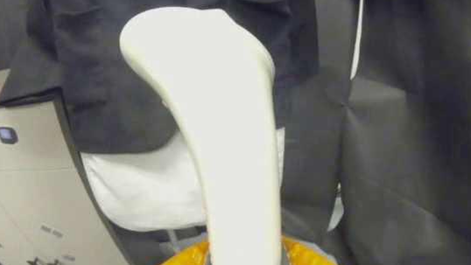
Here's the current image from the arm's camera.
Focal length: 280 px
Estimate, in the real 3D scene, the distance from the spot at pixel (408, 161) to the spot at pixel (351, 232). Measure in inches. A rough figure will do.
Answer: 18 in.
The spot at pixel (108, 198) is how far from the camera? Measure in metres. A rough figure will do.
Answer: 0.39 m.
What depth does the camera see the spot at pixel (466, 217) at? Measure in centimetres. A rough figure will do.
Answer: 56 cm.
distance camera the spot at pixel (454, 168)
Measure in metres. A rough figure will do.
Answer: 0.60 m.
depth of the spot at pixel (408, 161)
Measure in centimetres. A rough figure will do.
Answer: 78 cm.
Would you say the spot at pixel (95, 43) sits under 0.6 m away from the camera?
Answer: Yes.
